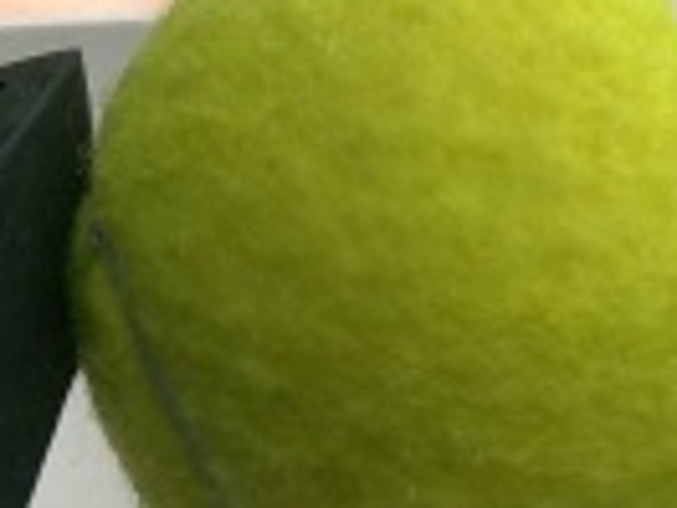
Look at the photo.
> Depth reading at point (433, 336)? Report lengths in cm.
About 7.3 centimetres
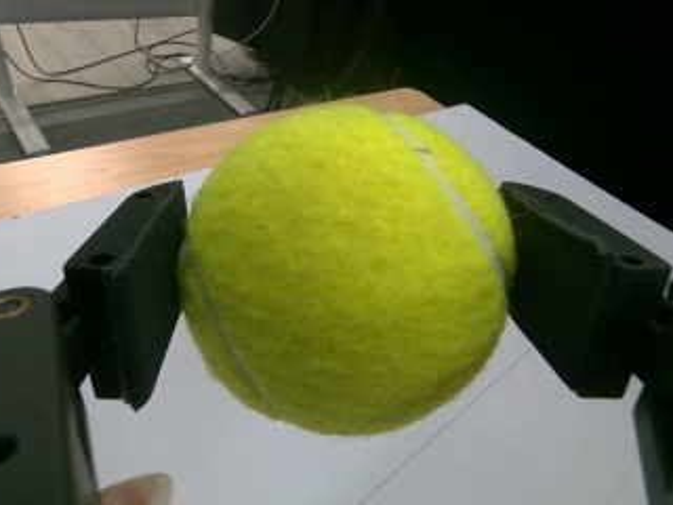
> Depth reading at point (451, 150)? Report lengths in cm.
About 8.7 centimetres
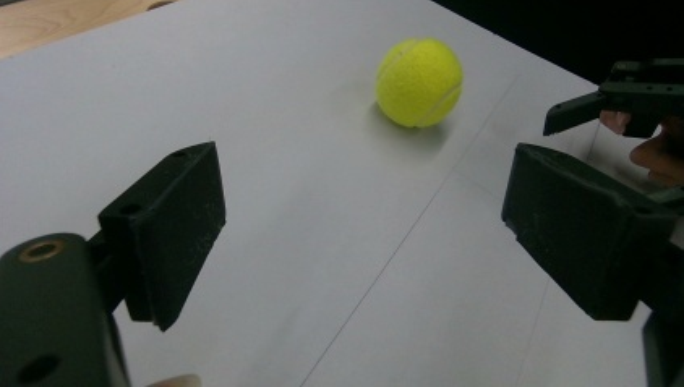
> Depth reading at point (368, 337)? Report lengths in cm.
About 18.7 centimetres
